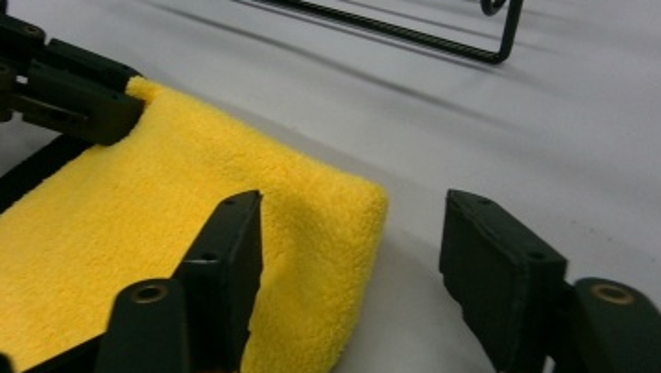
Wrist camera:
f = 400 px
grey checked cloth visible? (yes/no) no
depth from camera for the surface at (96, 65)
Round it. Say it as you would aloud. six inches
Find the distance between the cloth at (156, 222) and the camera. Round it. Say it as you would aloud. five inches
